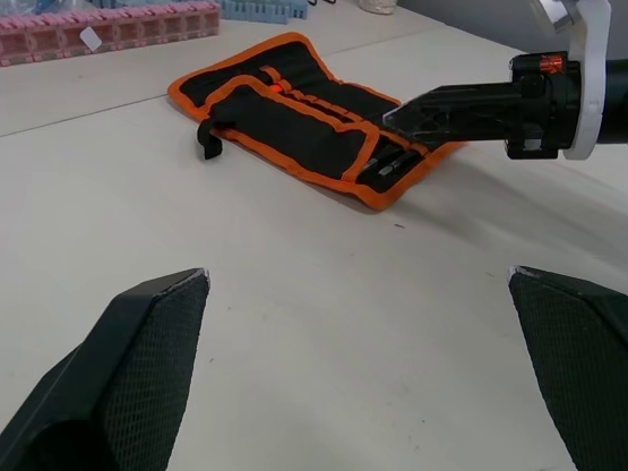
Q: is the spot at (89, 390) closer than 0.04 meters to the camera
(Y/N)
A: N
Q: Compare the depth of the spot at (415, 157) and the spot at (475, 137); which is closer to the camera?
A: the spot at (475, 137)
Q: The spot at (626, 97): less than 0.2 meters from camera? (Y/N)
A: N
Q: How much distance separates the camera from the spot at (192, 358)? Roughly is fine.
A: 0.09 meters
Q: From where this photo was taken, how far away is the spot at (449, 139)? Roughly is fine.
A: 0.28 meters
